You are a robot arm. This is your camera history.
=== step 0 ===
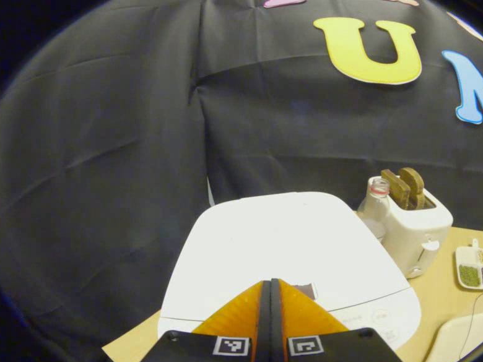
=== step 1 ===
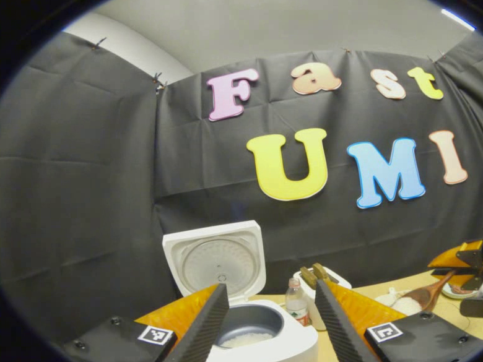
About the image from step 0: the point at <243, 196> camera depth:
86.9 centimetres
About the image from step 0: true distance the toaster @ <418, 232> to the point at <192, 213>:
77.7 centimetres
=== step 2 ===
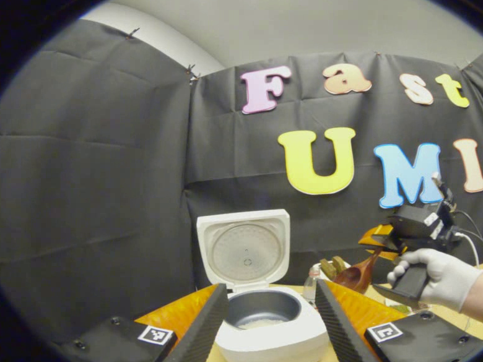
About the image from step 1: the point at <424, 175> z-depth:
63.6 centimetres
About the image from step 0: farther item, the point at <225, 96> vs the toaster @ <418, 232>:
the point at <225, 96>
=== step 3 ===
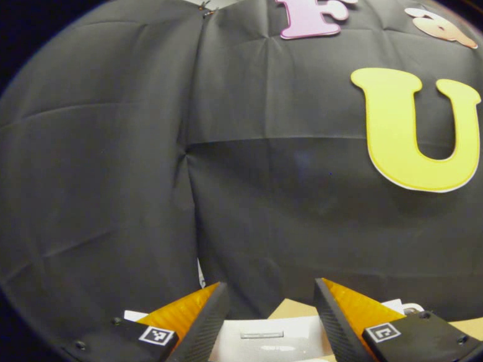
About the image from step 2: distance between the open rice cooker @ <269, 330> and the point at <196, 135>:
107.2 centimetres
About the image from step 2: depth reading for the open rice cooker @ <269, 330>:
29.9 centimetres
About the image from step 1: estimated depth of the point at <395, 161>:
69.0 centimetres
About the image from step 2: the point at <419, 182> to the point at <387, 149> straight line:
23.7 centimetres
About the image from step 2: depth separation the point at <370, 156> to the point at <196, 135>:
34.4 centimetres
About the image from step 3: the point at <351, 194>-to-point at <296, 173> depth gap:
7.0 centimetres
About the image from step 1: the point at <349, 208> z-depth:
73.8 centimetres
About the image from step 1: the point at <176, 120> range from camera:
104.6 centimetres
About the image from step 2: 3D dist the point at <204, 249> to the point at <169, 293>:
54.9 centimetres
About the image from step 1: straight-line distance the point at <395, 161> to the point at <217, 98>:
98.2 centimetres
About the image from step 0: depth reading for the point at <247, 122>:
72.4 centimetres
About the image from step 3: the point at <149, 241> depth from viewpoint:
53.8 centimetres
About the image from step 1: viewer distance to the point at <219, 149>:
94.5 centimetres
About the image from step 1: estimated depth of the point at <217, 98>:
100.7 centimetres
